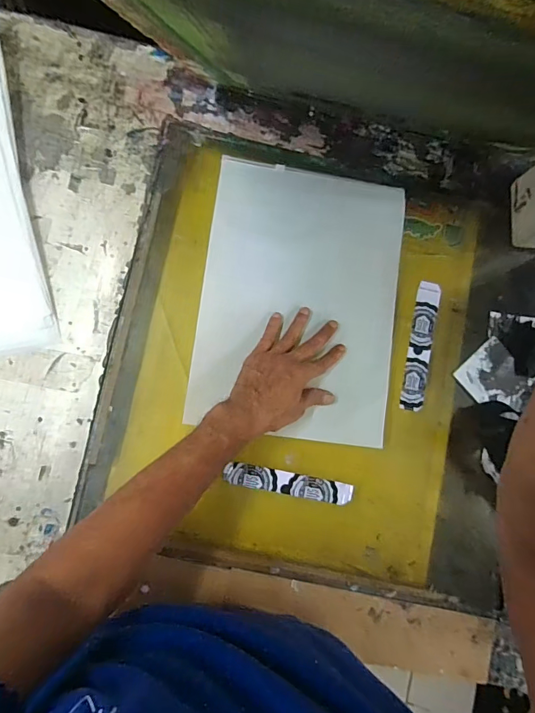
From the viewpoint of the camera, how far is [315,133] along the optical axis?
57.1 centimetres

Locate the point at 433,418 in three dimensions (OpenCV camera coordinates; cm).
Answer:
(23.1, 8.6, 59.4)

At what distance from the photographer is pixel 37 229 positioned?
20.65 inches

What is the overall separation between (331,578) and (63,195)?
0.58 m

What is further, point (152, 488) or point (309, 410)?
point (309, 410)

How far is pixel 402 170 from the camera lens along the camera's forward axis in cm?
57.9

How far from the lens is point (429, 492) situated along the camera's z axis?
580 mm

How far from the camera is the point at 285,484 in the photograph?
1.703 feet

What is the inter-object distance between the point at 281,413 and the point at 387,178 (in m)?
0.36

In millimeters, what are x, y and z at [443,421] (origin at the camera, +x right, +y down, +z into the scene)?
(243, 90, 590)

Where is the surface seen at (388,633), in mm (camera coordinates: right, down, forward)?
(146, 334, 513)

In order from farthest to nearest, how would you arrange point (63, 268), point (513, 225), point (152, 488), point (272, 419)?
point (513, 225) → point (63, 268) → point (272, 419) → point (152, 488)

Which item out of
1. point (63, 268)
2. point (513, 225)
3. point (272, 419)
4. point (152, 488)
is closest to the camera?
point (152, 488)

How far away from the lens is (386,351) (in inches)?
21.53

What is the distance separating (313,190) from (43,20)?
1.364 feet

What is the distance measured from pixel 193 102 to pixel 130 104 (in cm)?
8.1

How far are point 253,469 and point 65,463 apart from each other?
221 millimetres

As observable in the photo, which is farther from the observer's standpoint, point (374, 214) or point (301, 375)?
point (374, 214)

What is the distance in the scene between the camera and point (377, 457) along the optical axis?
584mm

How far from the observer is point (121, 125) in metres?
0.55

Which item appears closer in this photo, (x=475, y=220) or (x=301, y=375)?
(x=301, y=375)

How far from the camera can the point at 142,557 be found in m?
0.38
